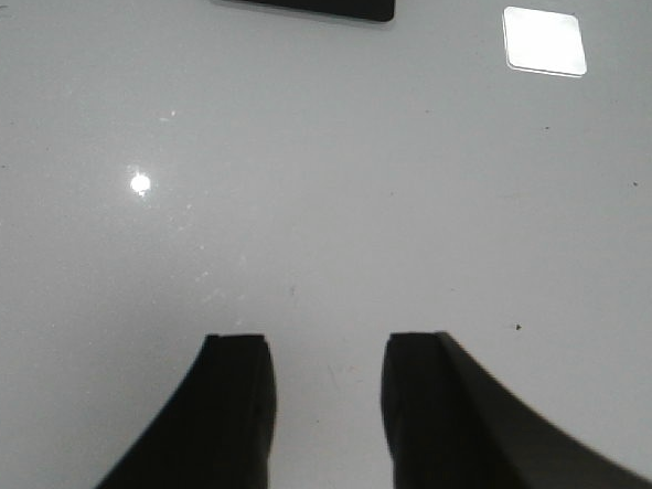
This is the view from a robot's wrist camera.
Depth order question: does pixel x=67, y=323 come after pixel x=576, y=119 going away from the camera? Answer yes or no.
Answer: no
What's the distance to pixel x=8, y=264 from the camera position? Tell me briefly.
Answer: From where the picture was taken, pixel x=8, y=264 is about 0.340 m away.
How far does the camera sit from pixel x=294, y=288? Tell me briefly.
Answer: From the lens, pixel x=294, y=288 is about 0.356 m away.
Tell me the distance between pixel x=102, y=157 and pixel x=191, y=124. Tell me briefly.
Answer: The distance of pixel x=102, y=157 from pixel x=191, y=124 is about 0.067 m.
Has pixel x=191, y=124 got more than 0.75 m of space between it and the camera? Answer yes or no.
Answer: no
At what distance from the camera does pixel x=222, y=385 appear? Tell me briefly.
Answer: The z-distance from the camera to pixel x=222, y=385 is 0.093 m.
